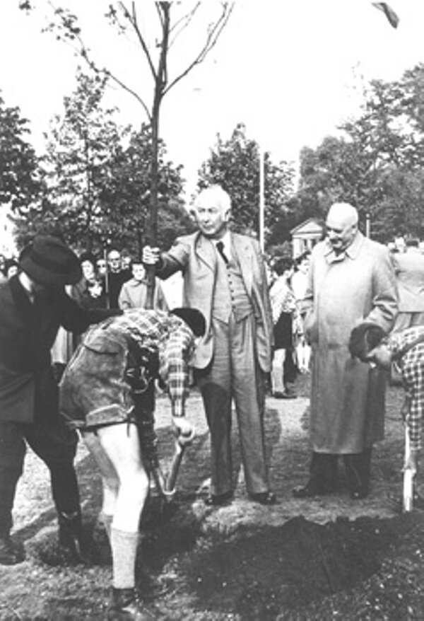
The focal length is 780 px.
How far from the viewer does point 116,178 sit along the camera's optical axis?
11008 mm

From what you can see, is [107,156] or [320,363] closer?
[320,363]

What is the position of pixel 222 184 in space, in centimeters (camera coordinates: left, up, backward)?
(-31, 380, -2341)

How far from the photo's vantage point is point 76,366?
346 cm

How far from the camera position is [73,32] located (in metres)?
9.10

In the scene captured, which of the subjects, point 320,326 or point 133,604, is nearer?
point 133,604

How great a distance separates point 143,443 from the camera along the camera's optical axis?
433cm

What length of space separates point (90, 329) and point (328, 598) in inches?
61.5

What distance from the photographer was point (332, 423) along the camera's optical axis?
4859 millimetres

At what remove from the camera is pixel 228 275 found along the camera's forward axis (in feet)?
15.5

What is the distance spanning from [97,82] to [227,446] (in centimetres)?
664

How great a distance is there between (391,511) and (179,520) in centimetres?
122

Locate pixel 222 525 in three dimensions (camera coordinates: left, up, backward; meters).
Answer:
(-0.06, -1.22, -4.41)

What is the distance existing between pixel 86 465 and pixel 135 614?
2.79m

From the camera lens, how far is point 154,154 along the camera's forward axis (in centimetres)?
873

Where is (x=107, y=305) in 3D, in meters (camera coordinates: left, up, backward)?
(1.13, 0.06, -8.38)

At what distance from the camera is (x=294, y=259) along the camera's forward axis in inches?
469

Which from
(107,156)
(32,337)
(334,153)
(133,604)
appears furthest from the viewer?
(334,153)

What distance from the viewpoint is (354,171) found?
23000 mm

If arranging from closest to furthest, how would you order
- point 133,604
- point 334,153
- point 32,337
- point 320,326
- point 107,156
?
point 133,604 → point 32,337 → point 320,326 → point 107,156 → point 334,153

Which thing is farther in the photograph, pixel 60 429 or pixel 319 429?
pixel 319 429

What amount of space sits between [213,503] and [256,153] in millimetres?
19272

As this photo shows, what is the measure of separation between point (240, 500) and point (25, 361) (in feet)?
5.52
